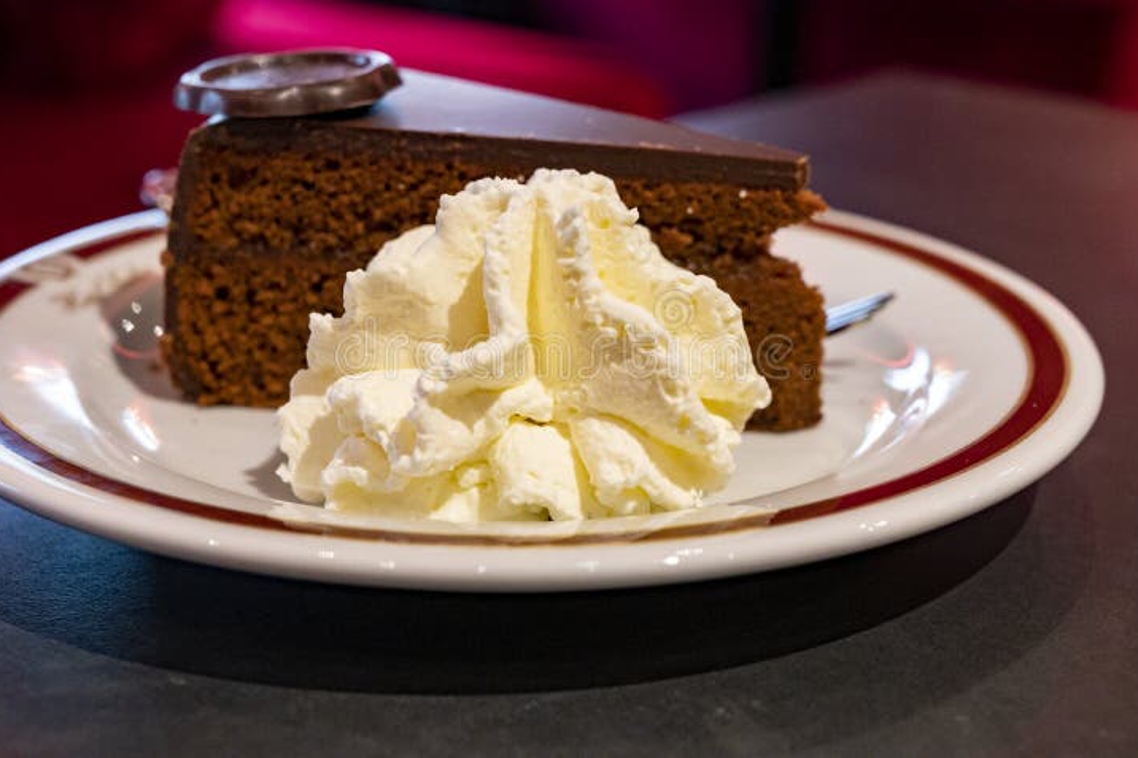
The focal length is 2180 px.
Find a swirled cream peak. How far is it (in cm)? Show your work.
Location: (523, 366)
Endpoints: (280, 413), (743, 337)
Apparent size = √((743 − 280)² + (413 − 337)²) = 469 px
True size ≈ 6.7 cm
Depth = focal length × true size ÷ apparent size = 2180 × 6.7 ÷ 469 = 31.1 cm
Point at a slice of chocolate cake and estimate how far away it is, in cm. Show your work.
Location: (393, 185)
Endpoints: (174, 228), (822, 204)
Apparent size = √((822 − 174)² + (228 − 204)²) = 648 px
True size ≈ 11.2 cm
Depth = focal length × true size ÷ apparent size = 2180 × 11.2 ÷ 648 = 37.7 cm
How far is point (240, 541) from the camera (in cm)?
27.6
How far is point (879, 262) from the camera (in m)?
0.41
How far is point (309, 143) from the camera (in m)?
0.38
